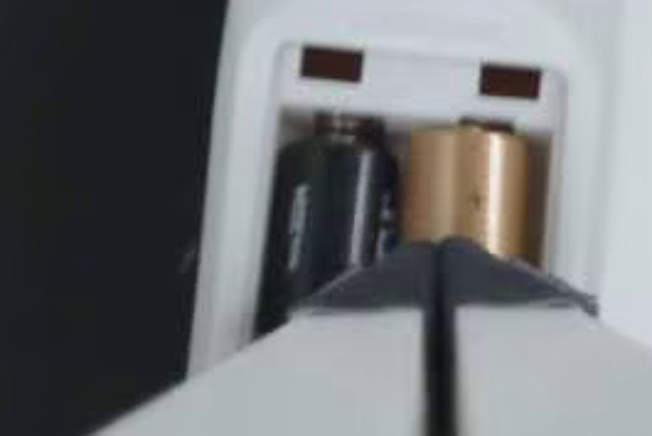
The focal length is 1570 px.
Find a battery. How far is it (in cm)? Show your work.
Pixel: (330, 208)
Endpoints: (268, 220), (395, 235)
Size in the image = √((395 − 268)² + (235 − 220)²) = 128 px
Real size ≈ 1.4 cm
Distance from the camera = focal length × real size / size in the image = 1570 × 1.4 / 128 = 17.2 cm
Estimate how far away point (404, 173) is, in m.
0.179
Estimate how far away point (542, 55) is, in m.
0.179
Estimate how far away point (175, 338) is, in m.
0.194
